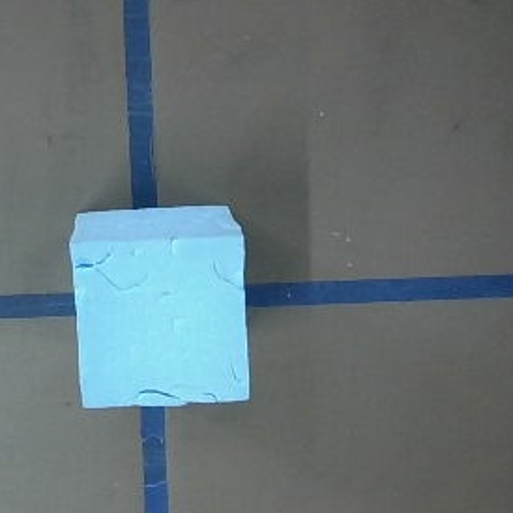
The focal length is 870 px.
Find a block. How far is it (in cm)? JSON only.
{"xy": [160, 274], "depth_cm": 29.6}
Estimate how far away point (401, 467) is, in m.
0.380
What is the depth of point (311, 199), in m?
0.350
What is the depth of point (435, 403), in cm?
37.2
